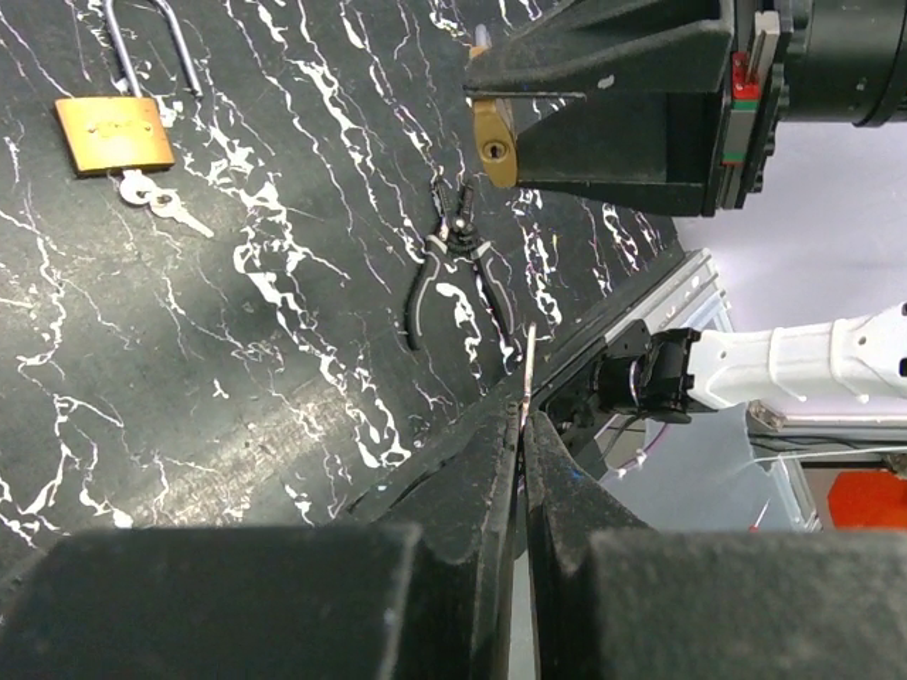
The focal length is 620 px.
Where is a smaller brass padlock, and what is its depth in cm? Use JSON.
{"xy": [116, 135], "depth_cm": 39.2}
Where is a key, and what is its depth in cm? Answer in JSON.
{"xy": [166, 206], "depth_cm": 41.9}
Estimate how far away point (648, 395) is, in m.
0.607
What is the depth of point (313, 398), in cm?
47.9
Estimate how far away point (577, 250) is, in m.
0.696
